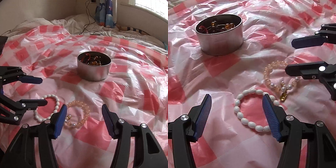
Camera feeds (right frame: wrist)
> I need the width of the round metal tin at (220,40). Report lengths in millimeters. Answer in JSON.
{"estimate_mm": 87}
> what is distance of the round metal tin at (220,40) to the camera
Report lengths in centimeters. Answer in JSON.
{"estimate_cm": 18.7}
